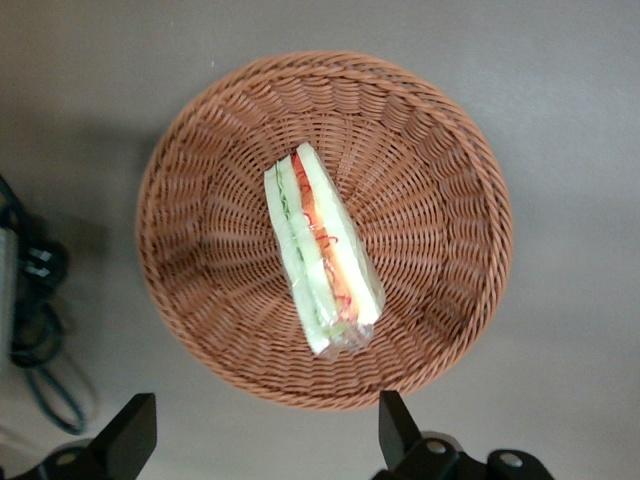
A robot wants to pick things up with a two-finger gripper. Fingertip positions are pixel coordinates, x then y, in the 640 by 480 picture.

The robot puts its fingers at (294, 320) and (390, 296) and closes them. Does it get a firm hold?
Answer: Yes

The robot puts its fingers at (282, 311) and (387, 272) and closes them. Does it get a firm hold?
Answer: Yes

